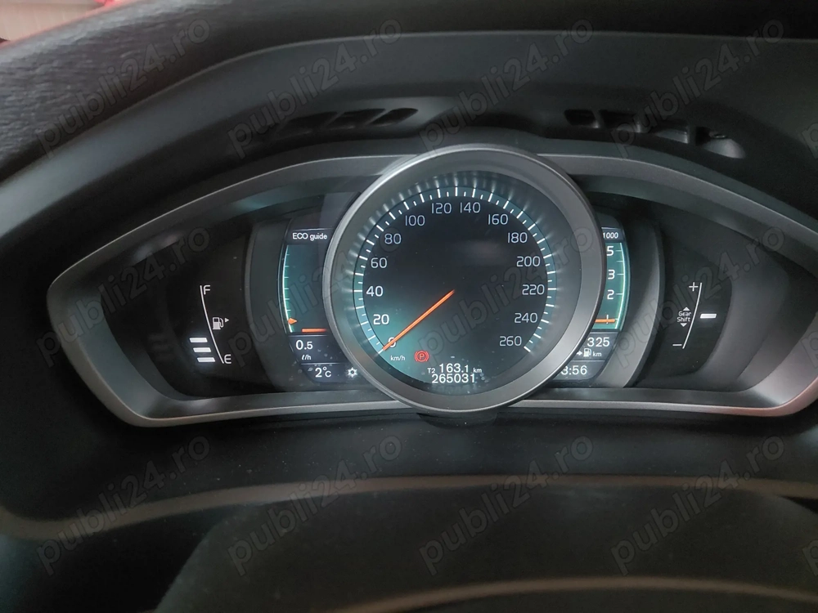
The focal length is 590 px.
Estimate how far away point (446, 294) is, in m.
0.27
